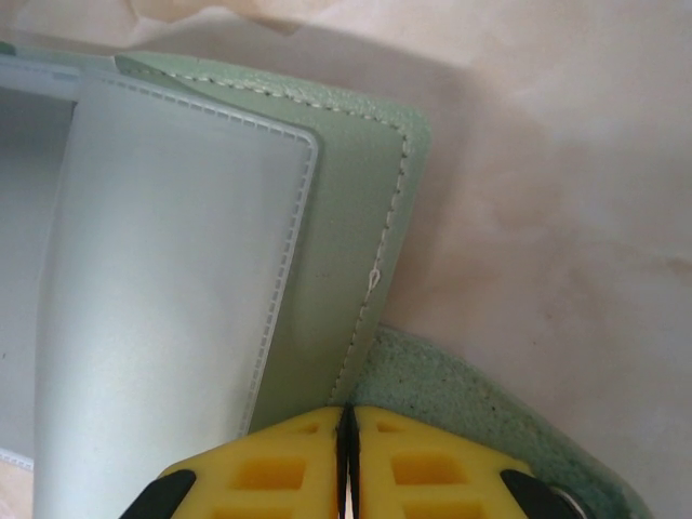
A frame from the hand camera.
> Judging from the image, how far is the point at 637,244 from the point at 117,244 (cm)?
9.8
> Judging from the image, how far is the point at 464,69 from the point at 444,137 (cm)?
1.2
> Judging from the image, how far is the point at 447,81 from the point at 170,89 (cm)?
5.2
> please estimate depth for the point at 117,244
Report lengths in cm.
8.7
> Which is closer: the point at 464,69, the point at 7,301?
point at 464,69
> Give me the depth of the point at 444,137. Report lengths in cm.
7.6
